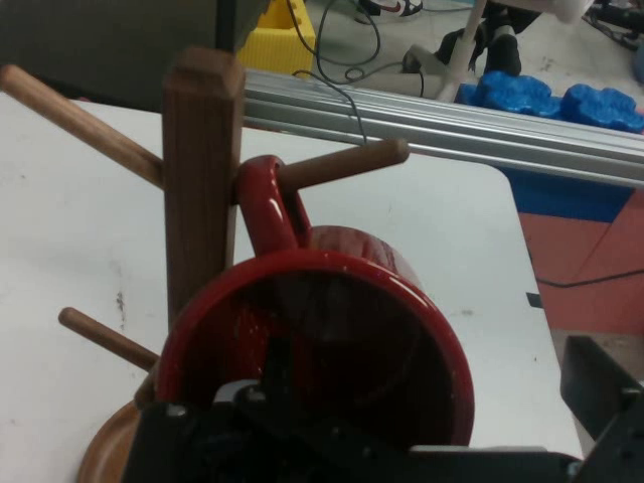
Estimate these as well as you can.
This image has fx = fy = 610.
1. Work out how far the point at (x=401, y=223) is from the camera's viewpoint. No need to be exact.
0.63 m
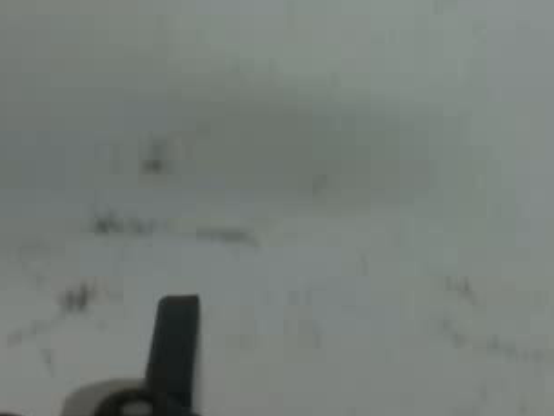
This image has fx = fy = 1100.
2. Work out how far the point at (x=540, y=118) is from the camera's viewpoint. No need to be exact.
0.32 m
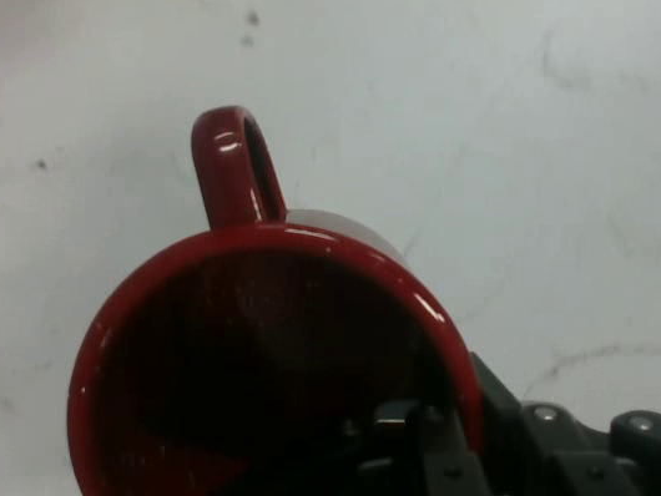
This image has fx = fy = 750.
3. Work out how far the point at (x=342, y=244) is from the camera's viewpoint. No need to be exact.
0.15 m
